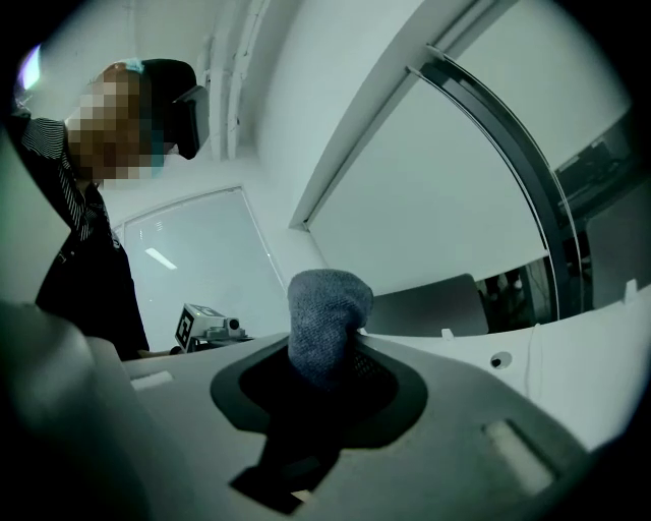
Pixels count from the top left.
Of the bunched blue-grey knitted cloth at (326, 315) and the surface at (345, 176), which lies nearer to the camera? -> Of the two, the bunched blue-grey knitted cloth at (326, 315) and the surface at (345, 176), the one nearest the camera is the bunched blue-grey knitted cloth at (326, 315).
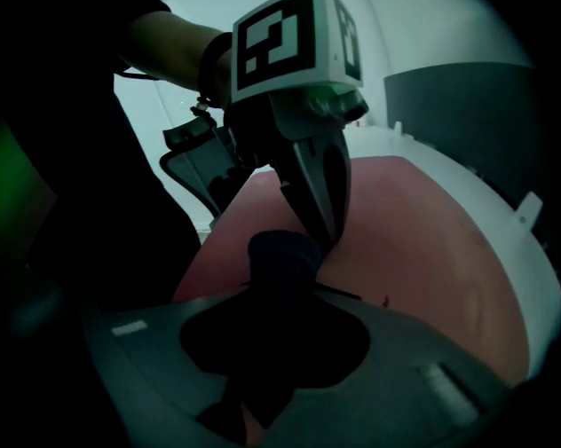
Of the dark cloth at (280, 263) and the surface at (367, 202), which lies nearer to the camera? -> Of the two, the dark cloth at (280, 263) and the surface at (367, 202), the one nearest the camera is the dark cloth at (280, 263).
